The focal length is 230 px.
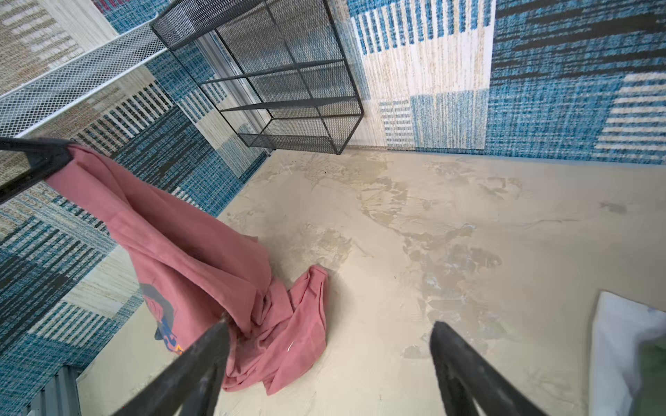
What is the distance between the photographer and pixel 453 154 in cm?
46.9

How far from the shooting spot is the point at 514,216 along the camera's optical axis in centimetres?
33.7

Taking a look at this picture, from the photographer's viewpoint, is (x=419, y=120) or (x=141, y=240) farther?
(x=419, y=120)

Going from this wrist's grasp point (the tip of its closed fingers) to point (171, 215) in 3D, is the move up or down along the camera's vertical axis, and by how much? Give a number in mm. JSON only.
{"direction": "up", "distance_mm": 39}

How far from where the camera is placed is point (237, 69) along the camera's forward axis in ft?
2.11

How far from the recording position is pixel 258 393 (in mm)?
330

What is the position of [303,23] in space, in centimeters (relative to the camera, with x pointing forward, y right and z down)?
(45.7, -5.0, -33.3)

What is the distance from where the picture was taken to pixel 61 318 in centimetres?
51.0

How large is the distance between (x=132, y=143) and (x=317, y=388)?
625mm

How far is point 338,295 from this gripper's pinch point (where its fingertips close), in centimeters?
28.9

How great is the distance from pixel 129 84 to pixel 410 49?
0.60 meters

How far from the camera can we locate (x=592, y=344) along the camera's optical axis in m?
0.23

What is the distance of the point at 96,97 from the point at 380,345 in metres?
0.70

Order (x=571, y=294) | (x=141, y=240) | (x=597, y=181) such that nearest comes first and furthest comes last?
(x=141, y=240) → (x=571, y=294) → (x=597, y=181)

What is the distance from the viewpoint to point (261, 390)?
12.98 inches

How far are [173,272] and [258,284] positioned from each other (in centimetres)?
13.8

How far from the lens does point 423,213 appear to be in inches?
15.74

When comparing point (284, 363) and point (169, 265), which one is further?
point (284, 363)

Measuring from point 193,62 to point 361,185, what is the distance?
545mm

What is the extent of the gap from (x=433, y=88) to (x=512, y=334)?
367 mm

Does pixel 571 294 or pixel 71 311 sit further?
pixel 71 311

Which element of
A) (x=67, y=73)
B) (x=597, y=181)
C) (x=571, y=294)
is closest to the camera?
(x=571, y=294)

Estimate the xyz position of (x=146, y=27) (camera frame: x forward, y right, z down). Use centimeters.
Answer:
(49.7, -38.9, -35.4)

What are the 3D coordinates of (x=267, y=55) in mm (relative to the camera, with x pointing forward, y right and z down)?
(558, -147, -335)

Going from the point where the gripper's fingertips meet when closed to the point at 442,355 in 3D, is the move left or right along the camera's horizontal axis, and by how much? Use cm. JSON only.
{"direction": "right", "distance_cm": 4.2}

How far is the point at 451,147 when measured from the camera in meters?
0.48

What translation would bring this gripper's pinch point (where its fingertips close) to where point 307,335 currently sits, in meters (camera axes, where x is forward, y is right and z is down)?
(0.209, -0.027, 0.107)
